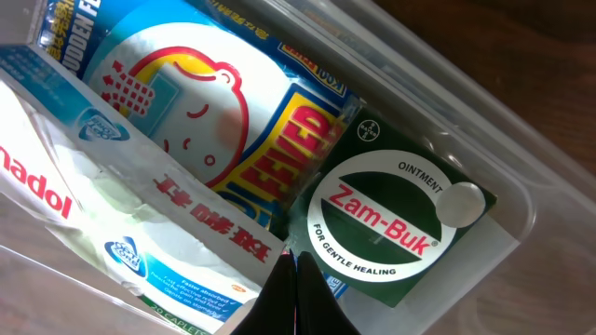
[request] I'm trying to figure out if the point at 436,87 or the point at 324,283 is closer to the camera. Which?
[A] the point at 324,283
[B] the point at 436,87
[reply] A
[request] Checking: how far is the point at 79,38 from my camera right now?
[A] 24.2 centimeters
[B] 52.2 centimeters
[C] 11.2 centimeters
[D] 5.2 centimeters
[reply] C
[request] What's the length of the vector from the point at 556,111 to the point at 394,81?
[A] 2.2 centimeters
[B] 8.4 centimeters
[C] 4.3 centimeters
[D] 1.1 centimeters
[reply] B
[request] Could you tell me how far apart the point at 318,288 and the point at 79,38 really are?
[A] 19.9 centimeters
[B] 12.3 centimeters
[reply] B
[request] Hey, which is nearer the camera, the point at 318,288 or the point at 394,81?
[A] the point at 394,81
[B] the point at 318,288
[reply] B
[request] What's the distance from my viewpoint to the point at 101,197?
[A] 4.2 centimeters
[B] 8.3 centimeters
[C] 2.1 centimeters
[D] 1.1 centimeters
[reply] B
[request] If you stretched a string from the point at 101,197 straight to the point at 324,283, how long would it be?
[A] 3.6 centimeters
[B] 11.5 centimeters
[C] 6.4 centimeters
[D] 2.0 centimeters
[reply] C
